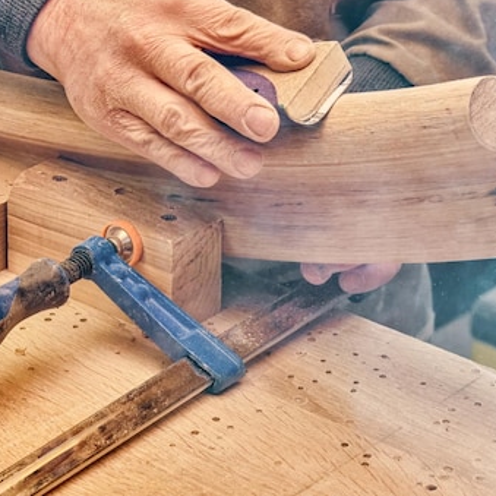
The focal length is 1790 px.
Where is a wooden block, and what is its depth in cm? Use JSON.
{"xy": [101, 202], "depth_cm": 120.8}
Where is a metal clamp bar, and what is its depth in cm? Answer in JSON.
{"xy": [160, 315], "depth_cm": 114.6}
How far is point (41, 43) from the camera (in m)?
1.194
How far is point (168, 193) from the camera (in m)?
1.218
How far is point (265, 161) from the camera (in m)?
1.155
